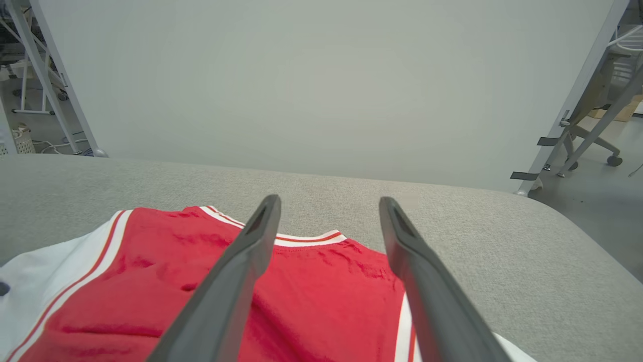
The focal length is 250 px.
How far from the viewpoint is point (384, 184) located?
397mm

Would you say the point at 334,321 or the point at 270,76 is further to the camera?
the point at 270,76

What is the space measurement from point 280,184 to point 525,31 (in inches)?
21.11

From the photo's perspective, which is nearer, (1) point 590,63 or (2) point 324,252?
(2) point 324,252

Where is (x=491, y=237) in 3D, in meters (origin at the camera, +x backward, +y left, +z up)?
(-0.287, -0.202, -0.068)

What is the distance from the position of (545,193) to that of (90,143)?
1.855 metres

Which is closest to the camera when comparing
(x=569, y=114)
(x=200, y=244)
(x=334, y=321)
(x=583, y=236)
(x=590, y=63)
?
(x=334, y=321)

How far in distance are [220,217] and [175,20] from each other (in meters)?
0.485

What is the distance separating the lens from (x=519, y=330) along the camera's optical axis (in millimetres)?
192

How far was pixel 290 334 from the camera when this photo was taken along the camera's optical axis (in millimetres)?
160

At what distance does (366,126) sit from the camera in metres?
0.579

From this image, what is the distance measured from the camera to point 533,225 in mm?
320

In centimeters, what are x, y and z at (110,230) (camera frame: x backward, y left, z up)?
(-23.7, 20.6, -5.0)

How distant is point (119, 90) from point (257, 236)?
752 millimetres

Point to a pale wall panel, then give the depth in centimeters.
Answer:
[321,85], 54.2 centimeters

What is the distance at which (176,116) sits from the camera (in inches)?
24.56

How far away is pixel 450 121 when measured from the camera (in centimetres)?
55.3

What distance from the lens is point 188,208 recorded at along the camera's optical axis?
27.1cm
